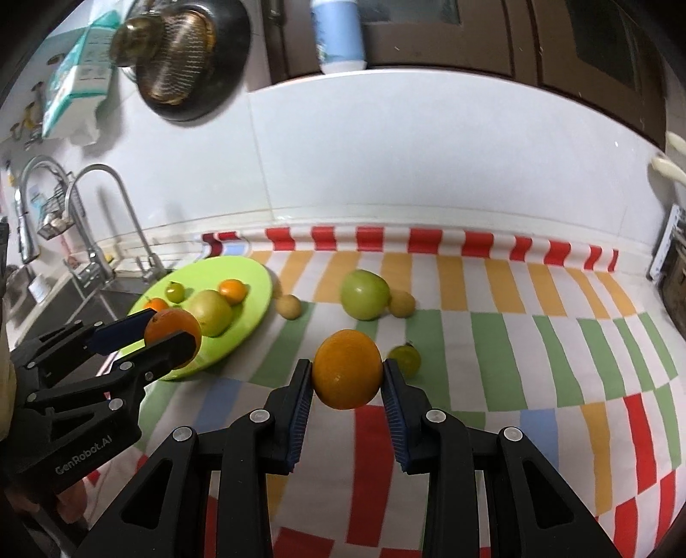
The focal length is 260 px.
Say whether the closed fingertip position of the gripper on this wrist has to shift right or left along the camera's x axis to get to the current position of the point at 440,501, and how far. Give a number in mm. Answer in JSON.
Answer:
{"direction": "right", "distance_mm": 20}

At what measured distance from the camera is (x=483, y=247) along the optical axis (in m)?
0.317

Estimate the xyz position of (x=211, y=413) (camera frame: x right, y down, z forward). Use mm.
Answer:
(-118, 103, 193)

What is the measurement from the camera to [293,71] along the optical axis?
28.2 cm

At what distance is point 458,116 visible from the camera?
0.785 ft

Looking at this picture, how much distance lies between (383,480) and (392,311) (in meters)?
0.157

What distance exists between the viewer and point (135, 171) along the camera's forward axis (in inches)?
14.01

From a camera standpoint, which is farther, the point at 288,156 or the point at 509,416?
the point at 288,156

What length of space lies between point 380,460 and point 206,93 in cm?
44.5

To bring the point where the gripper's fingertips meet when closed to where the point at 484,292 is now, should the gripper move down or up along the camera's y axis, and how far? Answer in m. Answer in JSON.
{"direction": "up", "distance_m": 0.040}

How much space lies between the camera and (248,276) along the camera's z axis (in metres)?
0.324

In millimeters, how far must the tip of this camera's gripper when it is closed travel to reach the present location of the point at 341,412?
82

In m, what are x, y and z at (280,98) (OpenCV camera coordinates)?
(-0.085, -0.251, 0.261)

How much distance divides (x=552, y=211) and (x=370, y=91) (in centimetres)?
29.1

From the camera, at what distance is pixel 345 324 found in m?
0.264

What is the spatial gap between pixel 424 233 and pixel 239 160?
0.926 feet

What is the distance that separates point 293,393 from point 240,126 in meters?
0.362

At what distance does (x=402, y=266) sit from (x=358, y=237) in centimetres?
7.2

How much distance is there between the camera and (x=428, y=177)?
11.85 inches

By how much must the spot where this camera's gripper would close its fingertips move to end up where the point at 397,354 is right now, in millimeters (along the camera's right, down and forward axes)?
(39, 10, 73)

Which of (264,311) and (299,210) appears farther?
(299,210)

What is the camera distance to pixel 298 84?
0.808 ft

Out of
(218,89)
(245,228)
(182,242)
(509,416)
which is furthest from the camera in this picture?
(182,242)

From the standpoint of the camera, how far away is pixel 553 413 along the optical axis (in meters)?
0.154

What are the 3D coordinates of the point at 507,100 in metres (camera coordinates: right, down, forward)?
(0.190, -0.231, 0.205)

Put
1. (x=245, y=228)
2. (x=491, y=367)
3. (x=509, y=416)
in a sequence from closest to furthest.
(x=509, y=416) → (x=491, y=367) → (x=245, y=228)

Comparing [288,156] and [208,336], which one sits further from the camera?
[288,156]
